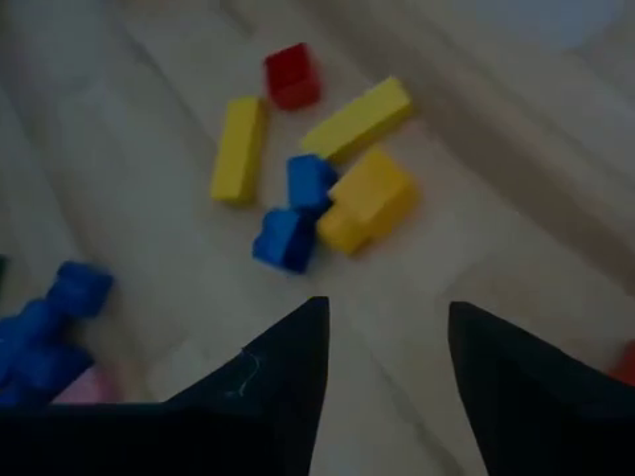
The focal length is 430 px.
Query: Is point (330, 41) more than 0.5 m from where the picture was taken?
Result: nope
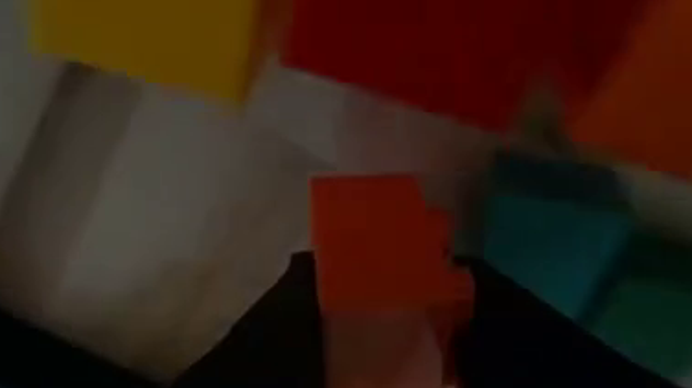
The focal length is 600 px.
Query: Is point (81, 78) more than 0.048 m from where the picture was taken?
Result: yep
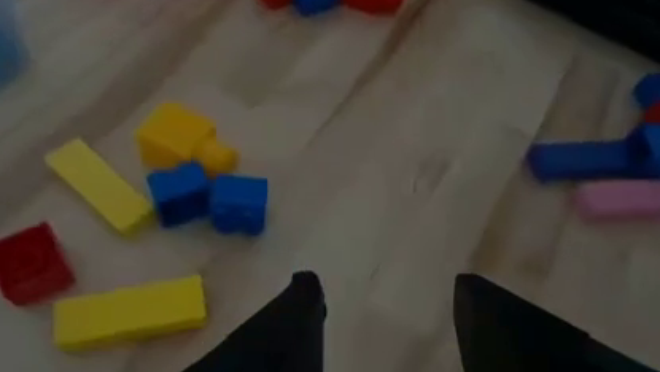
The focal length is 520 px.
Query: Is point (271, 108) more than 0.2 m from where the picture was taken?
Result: yep
